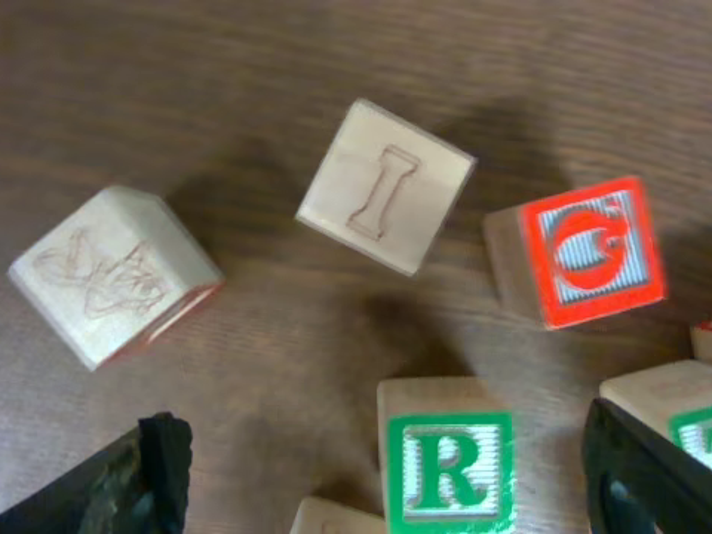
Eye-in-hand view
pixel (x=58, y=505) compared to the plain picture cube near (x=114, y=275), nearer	pixel (x=58, y=505)
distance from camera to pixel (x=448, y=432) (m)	0.114
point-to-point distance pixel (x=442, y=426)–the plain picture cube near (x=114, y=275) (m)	0.085
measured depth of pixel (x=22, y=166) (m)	0.143
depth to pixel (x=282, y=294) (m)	0.145
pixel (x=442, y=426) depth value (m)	0.113
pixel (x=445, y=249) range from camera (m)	0.145
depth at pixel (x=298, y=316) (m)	0.145
